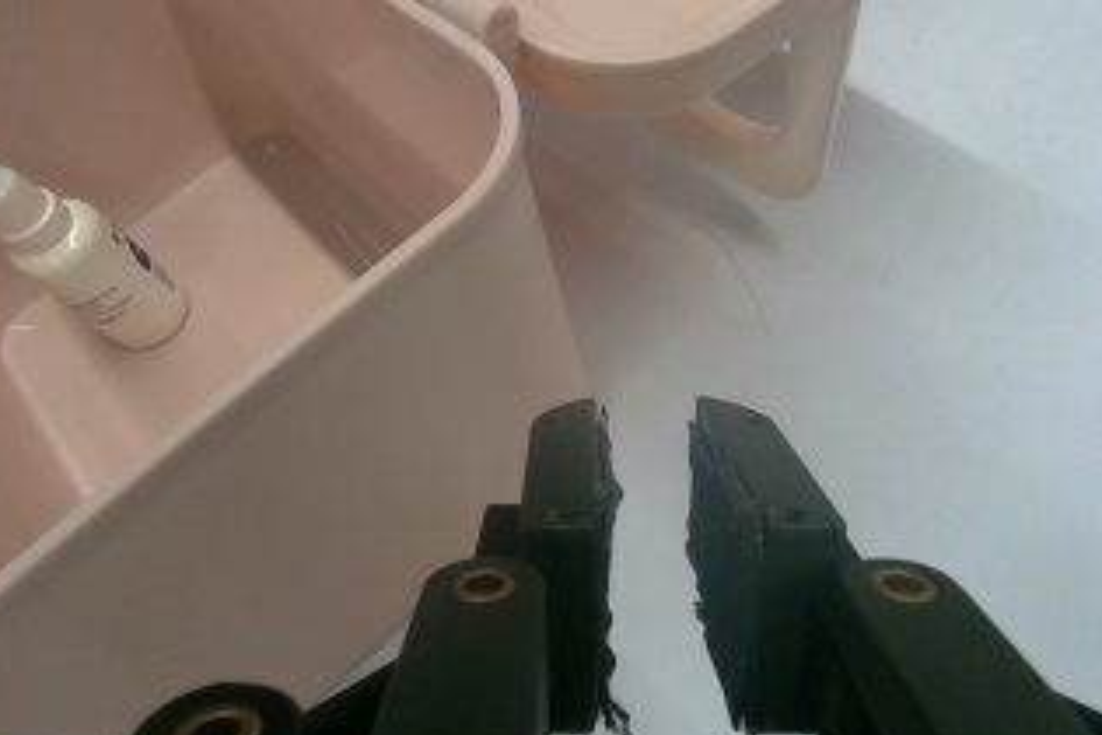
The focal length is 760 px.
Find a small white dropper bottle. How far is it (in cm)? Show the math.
Location: (78, 264)
Opposite edges: (35, 279), (92, 208)
Span in pixels = sqrt((92 - 35)^2 + (279 - 208)^2) = 91 px
Physical span ≈ 2.8 cm
Distance = focal length * physical span / span in pixels = 760 * 2.8 / 91 = 23.4 cm
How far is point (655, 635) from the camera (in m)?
0.211
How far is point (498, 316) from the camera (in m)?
0.145
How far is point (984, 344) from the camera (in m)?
0.229
